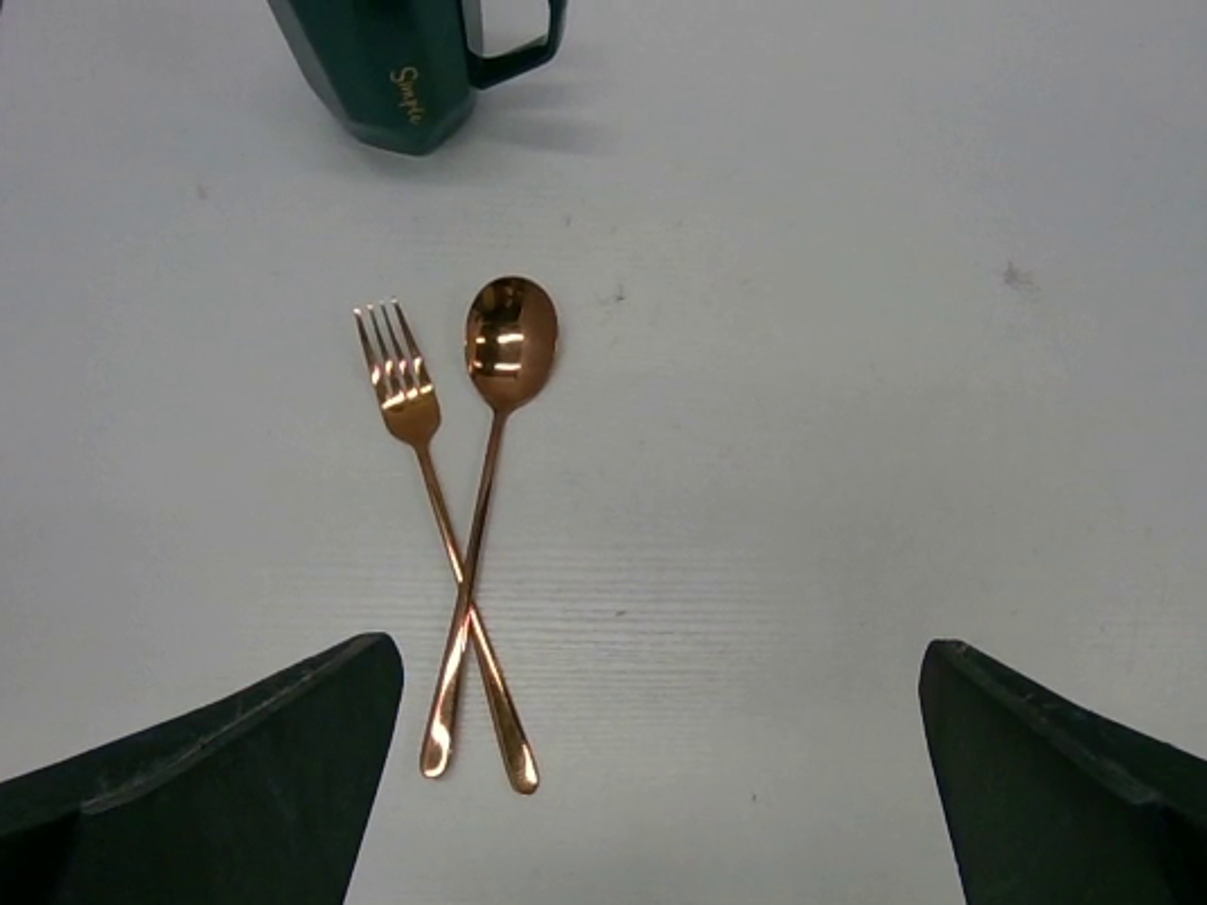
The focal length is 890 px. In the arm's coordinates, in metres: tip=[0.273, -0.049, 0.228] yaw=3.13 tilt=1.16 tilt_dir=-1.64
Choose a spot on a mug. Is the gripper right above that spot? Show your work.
Mug: pixel (398, 68)
Where the gripper would land: (614, 738)
Gap right in the picture ≈ -0.094 m
Gap up in the picture ≈ 0.250 m
Picture right, in the arm's axes = (cos(yaw), sin(yaw)) = (cos(3.13), sin(3.13)) = (-1.000, 0.012)
Picture up, in the arm's axes = (-sin(yaw), cos(yaw)) = (-0.012, -1.000)
Move = gap right × picture right + gap up × picture up = -0.094 × (-1.000, 0.012) + 0.250 × (-0.012, -1.000) = (0.091, -0.251) m
Target = tip + move = (0.273, -0.049) + (0.091, -0.251) = (0.364, -0.300) m
Length of the move = √(0.091² + (-0.251)²) = 0.267 m
Lined up (within 0.02 m)? 0.267 ≥ 0.02, so no
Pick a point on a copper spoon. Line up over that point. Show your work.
Copper spoon: pixel (513, 314)
Where the gripper would land: (614, 738)
Gap right in the picture ≈ -0.048 m
Gap up in the picture ≈ 0.169 m
Picture right, in the arm's axes = (cos(yaw), sin(yaw)) = (cos(3.13), sin(3.13)) = (-1.000, 0.012)
Picture up, in the arm's axes = (-sin(yaw), cos(yaw)) = (-0.012, -1.000)
Move = gap right × picture right + gap up × picture up = -0.048 × (-1.000, 0.012) + 0.169 × (-0.012, -1.000) = (0.046, -0.170) m
Target = tip + move = (0.273, -0.049) + (0.046, -0.170) = (0.319, -0.219) m
Length of the move = √(0.046² + (-0.170)²) = 0.176 m
Lined up before the move (within 0.02 m)? 0.176 ≥ 0.02, so no
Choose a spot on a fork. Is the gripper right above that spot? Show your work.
Fork: pixel (409, 400)
Where the gripper would land: (614, 738)
Gap right in the picture ≈ -0.092 m
Gap up in the picture ≈ 0.140 m
Picture right, in the arm's axes = (cos(yaw), sin(yaw)) = (cos(3.13), sin(3.13)) = (-1.000, 0.012)
Picture up, in the arm's axes = (-sin(yaw), cos(yaw)) = (-0.012, -1.000)
Move = gap right × picture right + gap up × picture up = -0.092 × (-1.000, 0.012) + 0.140 × (-0.012, -1.000) = (0.090, -0.141) m
Target = tip + move = (0.273, -0.049) + (0.090, -0.141) = (0.363, -0.190) m
Length of the move = √(0.090² + (-0.141)²) = 0.167 m
Lined up (within 0.02 m)? 0.167 ≥ 0.02, so no
